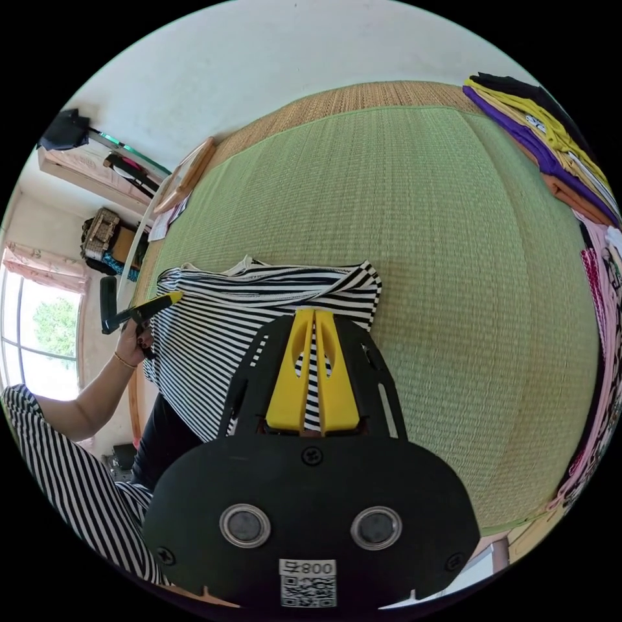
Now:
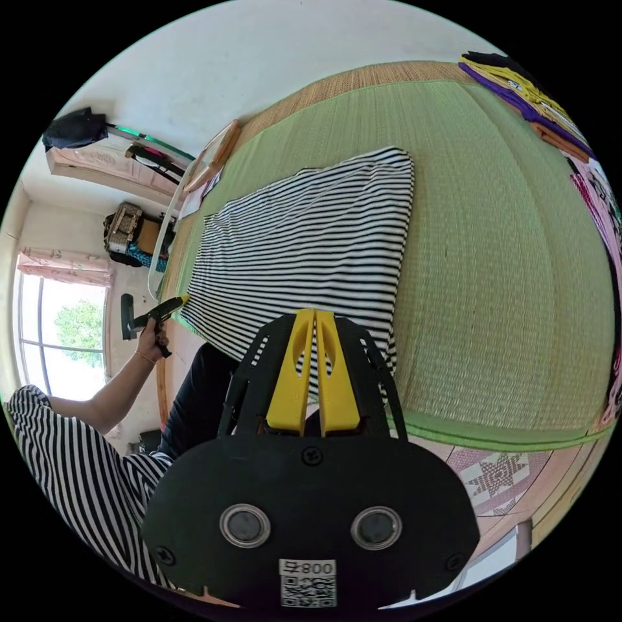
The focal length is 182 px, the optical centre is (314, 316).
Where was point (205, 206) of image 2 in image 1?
[171, 232]
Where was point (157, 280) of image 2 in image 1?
[130, 289]
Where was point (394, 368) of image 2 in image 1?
hidden
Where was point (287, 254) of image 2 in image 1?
[230, 334]
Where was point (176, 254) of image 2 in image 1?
[143, 281]
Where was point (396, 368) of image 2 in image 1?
hidden
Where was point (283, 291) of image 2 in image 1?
[226, 376]
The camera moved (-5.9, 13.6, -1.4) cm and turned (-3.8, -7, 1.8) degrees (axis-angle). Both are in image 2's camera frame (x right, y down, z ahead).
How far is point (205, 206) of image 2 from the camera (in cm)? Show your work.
In image 1: (171, 232)
Lens distortion: too large to triangulate
Estimated depth: about 67.4 cm
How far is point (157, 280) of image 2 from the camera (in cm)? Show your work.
In image 1: (130, 289)
Lens distortion: too large to triangulate
Estimated depth: about 206.7 cm
